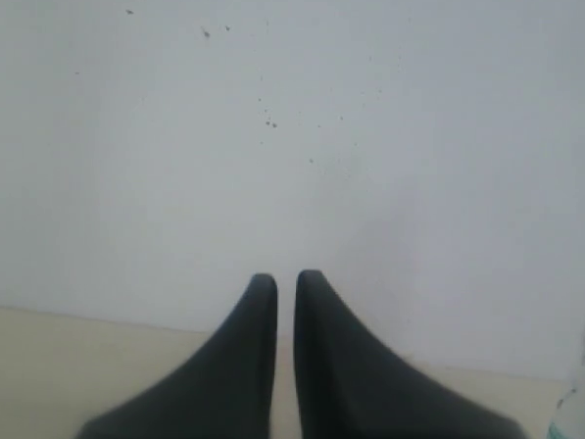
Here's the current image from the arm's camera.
I'm trying to figure out if the spot at (304, 52) or the spot at (485, 321) is closer to the camera. Which? the spot at (304, 52)
If I'm looking through this camera, how far away is the spot at (56, 244)? 67.2 cm
Can you tell how far the spot at (501, 263) is from the camera? 73.8 cm
distance camera the spot at (4, 166) 63.2 cm
what depth is the spot at (480, 310) at 75.9 cm
